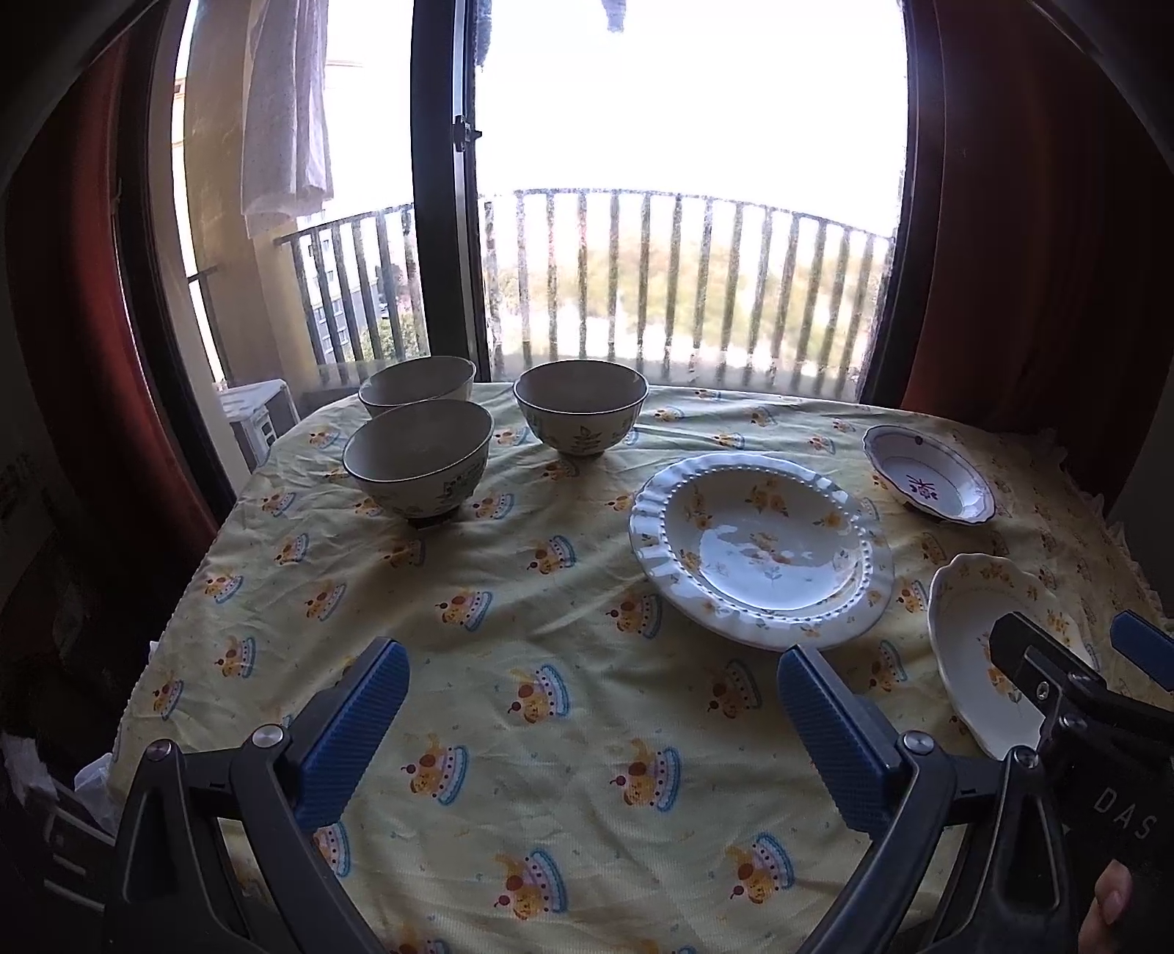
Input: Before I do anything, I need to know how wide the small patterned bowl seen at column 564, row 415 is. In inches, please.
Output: 4 in.
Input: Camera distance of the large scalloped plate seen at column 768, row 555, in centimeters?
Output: 33 cm.
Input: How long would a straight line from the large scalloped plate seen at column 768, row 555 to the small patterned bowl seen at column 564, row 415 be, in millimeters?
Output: 200 mm.
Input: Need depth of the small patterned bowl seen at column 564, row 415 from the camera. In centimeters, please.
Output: 37 cm.
